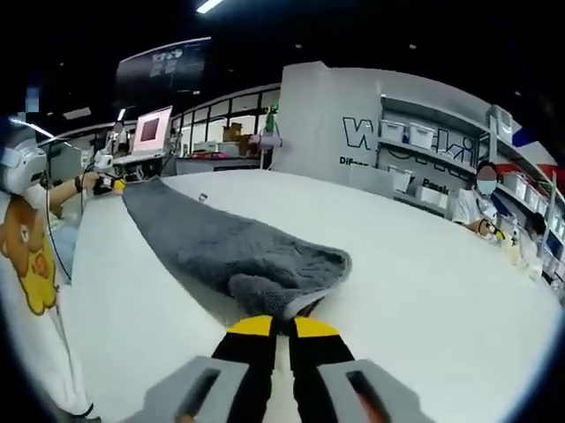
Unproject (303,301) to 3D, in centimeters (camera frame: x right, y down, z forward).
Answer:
(1.3, 5.2, 12.1)

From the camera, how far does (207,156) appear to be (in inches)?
94.33

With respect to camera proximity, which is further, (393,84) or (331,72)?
(331,72)

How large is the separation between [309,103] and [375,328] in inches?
121.15

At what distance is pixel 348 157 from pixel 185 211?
2621 mm

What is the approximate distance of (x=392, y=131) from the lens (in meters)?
1.635

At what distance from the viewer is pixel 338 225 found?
427 millimetres

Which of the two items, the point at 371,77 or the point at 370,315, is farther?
the point at 371,77

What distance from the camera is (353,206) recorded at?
2.021 feet

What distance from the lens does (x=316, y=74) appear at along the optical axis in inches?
86.57

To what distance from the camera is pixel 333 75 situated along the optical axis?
2118 mm

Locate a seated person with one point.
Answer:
(472, 207)

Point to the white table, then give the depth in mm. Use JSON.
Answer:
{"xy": [424, 282], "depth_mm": 228}

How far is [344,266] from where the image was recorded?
0.200m

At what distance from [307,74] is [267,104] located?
133.1cm

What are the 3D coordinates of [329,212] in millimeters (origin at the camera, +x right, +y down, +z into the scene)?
(126, -36, 505)

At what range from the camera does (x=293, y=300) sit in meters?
0.120

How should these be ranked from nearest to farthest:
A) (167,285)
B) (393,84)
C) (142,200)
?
1. (167,285)
2. (142,200)
3. (393,84)

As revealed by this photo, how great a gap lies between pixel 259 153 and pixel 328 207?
2.643 metres
